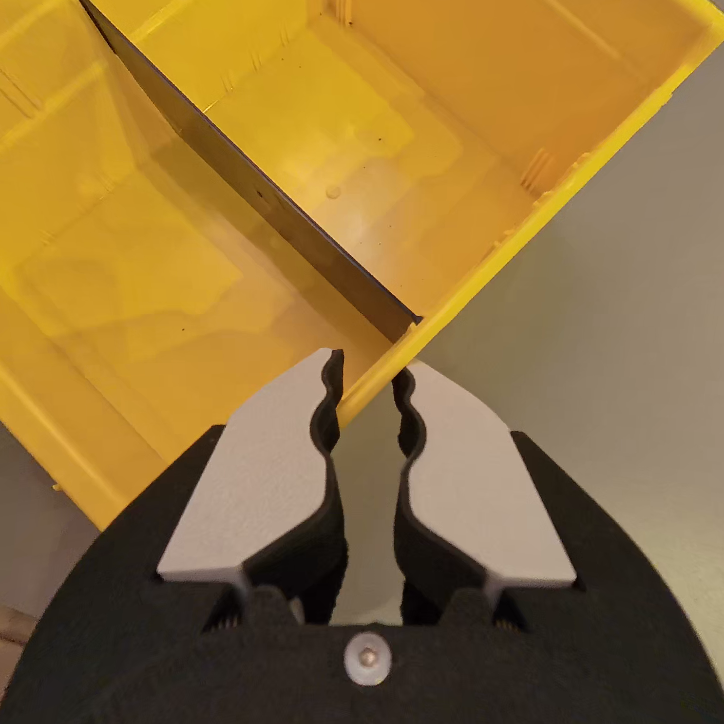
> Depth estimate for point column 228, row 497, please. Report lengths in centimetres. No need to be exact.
7 centimetres
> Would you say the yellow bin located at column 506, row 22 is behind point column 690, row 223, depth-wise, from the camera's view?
no
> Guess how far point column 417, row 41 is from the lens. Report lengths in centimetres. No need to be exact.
23 centimetres
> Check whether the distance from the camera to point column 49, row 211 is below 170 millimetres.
no
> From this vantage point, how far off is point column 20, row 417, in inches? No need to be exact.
6 inches
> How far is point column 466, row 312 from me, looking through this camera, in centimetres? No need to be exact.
23 centimetres
